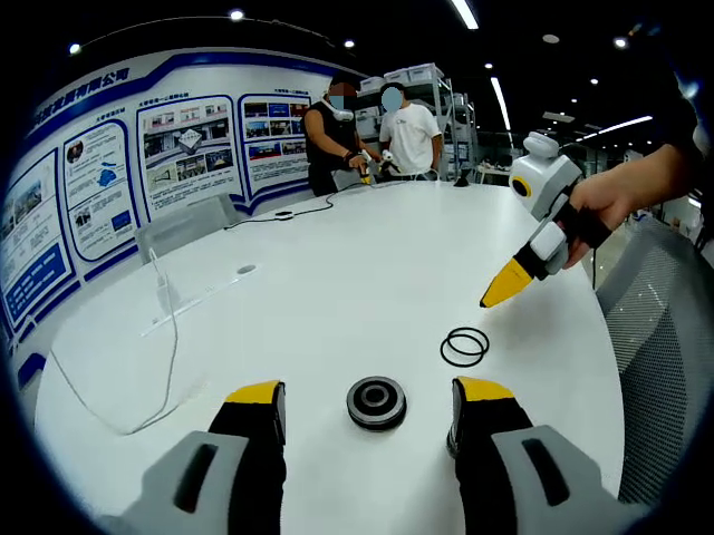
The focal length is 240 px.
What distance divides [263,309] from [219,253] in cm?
38.5

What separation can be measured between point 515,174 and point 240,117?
239.4 centimetres

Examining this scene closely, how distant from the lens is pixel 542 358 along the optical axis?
6.63 inches

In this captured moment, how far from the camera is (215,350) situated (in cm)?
22.7

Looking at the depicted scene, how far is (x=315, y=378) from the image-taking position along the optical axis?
193 mm

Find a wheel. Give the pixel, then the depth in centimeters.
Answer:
(376, 402), 14.5 centimeters

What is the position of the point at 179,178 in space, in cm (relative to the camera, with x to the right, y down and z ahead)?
(-153.4, -78.4, 138.3)

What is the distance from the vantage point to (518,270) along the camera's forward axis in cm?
17.0

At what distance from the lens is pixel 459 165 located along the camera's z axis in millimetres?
2785

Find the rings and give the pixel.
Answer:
(465,347)

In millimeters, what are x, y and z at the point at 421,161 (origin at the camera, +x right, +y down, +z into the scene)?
(453, -907, 1710)

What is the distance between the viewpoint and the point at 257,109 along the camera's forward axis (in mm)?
1742

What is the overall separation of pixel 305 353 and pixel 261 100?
2.562 meters

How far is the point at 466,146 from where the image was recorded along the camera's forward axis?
2.926 meters

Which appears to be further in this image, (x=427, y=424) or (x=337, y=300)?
(x=337, y=300)

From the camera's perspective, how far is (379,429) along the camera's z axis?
0.454 ft

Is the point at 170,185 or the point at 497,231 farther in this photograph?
the point at 170,185

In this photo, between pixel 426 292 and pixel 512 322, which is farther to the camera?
pixel 426 292

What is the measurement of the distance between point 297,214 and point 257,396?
0.857m
